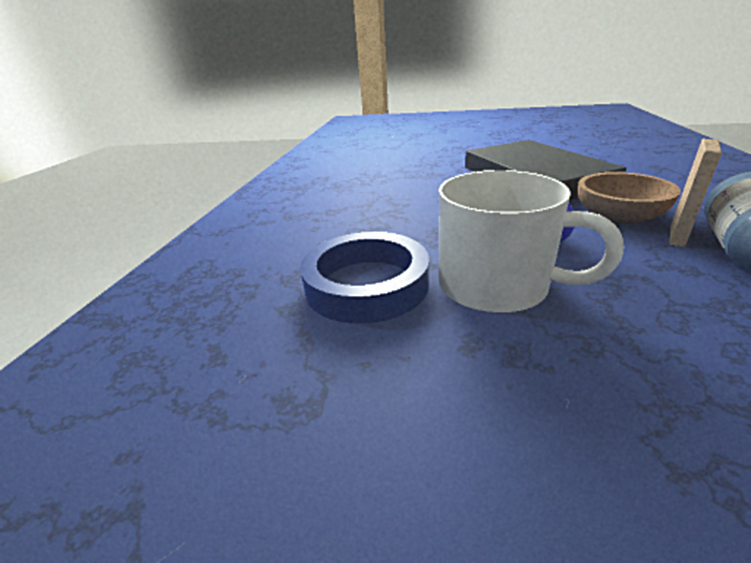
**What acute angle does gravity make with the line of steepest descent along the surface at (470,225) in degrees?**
0°

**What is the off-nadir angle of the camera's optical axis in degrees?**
58°

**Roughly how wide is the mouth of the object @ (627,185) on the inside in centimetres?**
7.6 centimetres

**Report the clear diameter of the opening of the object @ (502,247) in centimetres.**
8.4 centimetres

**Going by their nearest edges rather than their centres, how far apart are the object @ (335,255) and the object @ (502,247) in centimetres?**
0.8 centimetres

